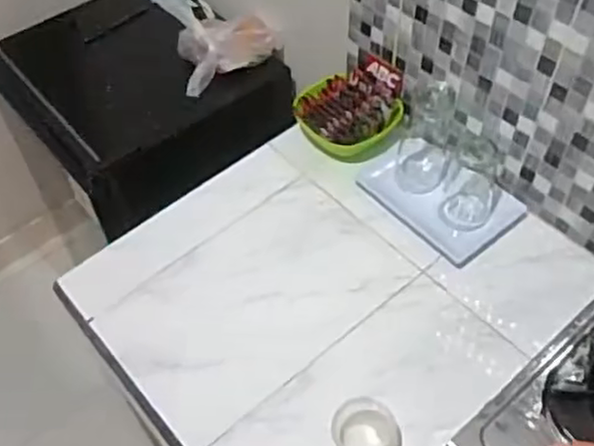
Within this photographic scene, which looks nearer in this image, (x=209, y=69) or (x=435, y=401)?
(x=435, y=401)

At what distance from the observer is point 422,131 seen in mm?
997

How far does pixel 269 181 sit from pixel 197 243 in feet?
0.499

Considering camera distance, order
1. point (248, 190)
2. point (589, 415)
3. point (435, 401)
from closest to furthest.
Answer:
point (589, 415) → point (435, 401) → point (248, 190)

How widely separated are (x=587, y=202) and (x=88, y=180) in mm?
774

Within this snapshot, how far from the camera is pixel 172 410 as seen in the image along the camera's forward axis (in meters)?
0.810

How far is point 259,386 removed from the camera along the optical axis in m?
0.827

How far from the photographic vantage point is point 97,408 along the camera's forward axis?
1.540m

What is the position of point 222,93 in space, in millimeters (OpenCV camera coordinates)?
(-139, -241, 1246)

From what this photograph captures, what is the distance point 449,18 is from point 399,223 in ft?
0.939

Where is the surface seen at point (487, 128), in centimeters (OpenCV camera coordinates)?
(26.9, -13.3, 95.9)

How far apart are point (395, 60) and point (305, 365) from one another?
0.487 meters

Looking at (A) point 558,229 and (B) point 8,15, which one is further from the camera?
(B) point 8,15

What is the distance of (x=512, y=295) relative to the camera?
882 mm

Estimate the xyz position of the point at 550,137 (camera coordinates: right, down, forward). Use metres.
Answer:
(0.328, -0.110, 0.882)

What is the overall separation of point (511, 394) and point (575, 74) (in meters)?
0.381

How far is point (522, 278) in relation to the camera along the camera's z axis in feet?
2.941

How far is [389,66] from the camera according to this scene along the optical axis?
1045mm

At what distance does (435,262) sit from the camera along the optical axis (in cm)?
93.2

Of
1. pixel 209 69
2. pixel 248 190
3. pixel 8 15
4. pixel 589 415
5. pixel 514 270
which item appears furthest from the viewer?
pixel 8 15

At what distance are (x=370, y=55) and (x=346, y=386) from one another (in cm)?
52.9

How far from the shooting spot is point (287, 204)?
3.301ft

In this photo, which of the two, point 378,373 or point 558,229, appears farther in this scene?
point 558,229
